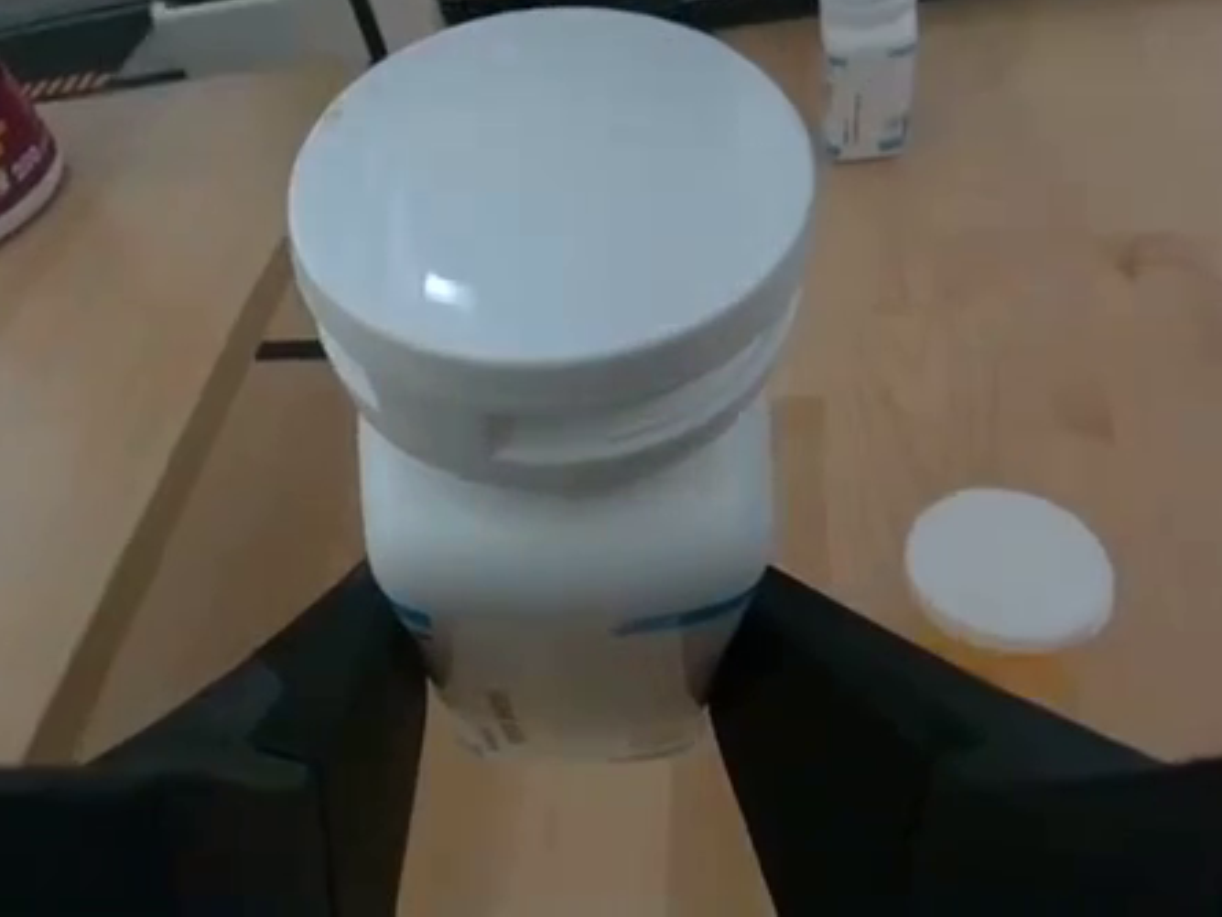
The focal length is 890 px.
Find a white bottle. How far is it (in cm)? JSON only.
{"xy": [558, 171], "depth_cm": 6.7}
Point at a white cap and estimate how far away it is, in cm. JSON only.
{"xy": [1009, 561], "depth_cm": 21.3}
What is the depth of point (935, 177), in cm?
40.1
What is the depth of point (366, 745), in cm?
7.1
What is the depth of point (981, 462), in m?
0.306
